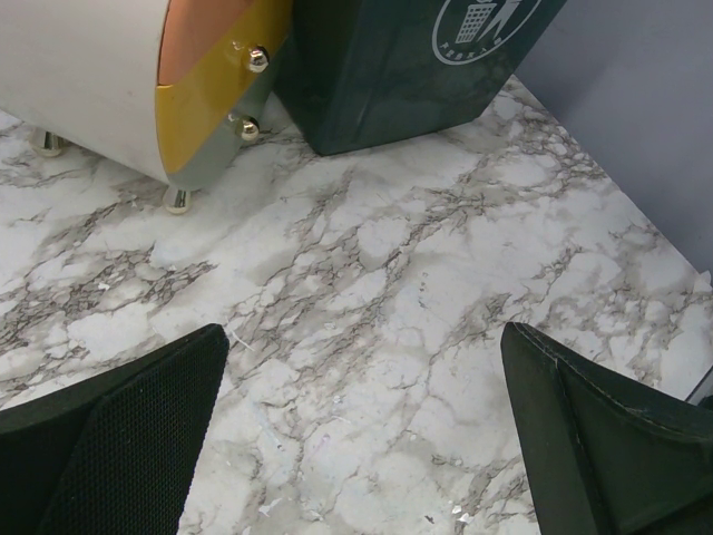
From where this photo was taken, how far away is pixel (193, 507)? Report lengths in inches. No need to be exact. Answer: I'd estimate 14 in.
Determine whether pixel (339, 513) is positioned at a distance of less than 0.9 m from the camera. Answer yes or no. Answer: yes
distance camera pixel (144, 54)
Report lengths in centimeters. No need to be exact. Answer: Close to 29 cm.
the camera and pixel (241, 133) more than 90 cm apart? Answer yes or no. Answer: no
